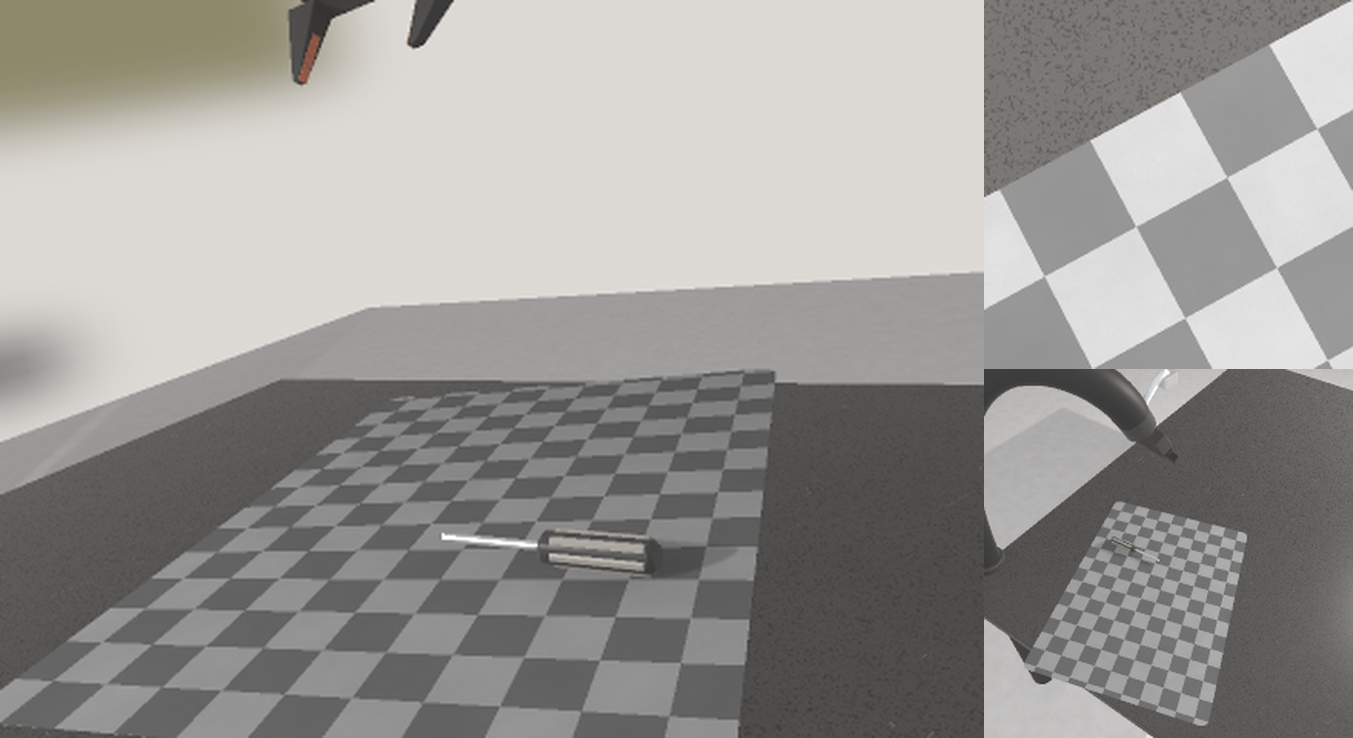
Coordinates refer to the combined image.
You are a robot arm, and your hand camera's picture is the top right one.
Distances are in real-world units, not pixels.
[INFO] distance from the spot at (1319, 159) to the spot at (1283, 130): 0.018 metres.
[INFO] lens-to-spot at (1319, 159) distance: 0.456 metres.
[INFO] lens-to-spot at (1164, 43) distance: 0.468 metres.
[INFO] the spot at (1145, 125) camera range: 0.464 metres.
